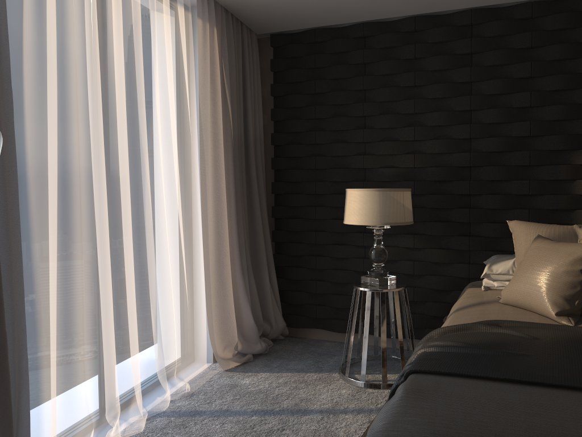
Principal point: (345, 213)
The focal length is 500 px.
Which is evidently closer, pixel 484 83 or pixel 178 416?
pixel 178 416

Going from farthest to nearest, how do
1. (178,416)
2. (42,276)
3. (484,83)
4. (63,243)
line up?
(484,83) > (178,416) > (63,243) > (42,276)

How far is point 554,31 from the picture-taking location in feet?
11.0

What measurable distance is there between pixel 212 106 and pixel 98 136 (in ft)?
3.92

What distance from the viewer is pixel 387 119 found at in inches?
147

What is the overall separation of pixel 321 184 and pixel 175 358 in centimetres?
169

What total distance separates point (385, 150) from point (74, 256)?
89.6 inches

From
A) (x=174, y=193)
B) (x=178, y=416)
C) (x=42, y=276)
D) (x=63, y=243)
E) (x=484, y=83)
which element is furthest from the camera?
(x=484, y=83)

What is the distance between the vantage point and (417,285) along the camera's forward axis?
376 cm

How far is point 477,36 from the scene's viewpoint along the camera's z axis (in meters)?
3.53

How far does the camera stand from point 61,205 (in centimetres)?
211

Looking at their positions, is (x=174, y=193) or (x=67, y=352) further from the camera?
(x=174, y=193)

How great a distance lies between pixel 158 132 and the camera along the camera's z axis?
2.73 meters

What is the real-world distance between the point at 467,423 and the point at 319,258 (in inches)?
100

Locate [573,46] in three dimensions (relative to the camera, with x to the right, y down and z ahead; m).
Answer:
(1.49, -1.09, 3.28)

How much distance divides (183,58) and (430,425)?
2.46 meters

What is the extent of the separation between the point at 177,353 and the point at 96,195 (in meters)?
1.23

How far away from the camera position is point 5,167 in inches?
67.5

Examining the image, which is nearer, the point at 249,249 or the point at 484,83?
the point at 484,83

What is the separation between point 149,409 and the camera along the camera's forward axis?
9.06ft

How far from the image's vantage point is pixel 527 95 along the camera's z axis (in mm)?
3391

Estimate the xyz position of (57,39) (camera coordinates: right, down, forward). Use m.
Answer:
(-1.20, -0.72, 2.08)

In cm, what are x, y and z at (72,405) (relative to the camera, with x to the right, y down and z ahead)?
(-119, 83, 217)
